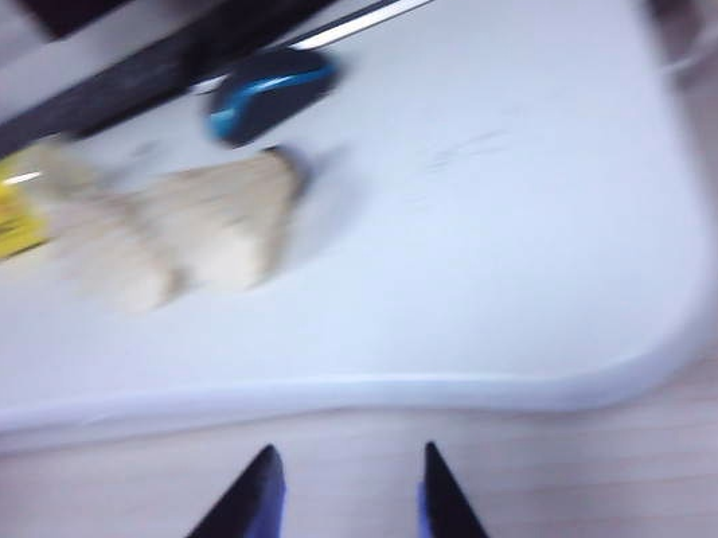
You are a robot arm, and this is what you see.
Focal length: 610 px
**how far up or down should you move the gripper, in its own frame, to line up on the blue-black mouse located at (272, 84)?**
down: 5.0 centimetres

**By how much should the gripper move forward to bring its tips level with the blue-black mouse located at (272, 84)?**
roughly 30.5 centimetres

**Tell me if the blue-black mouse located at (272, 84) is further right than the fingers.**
no

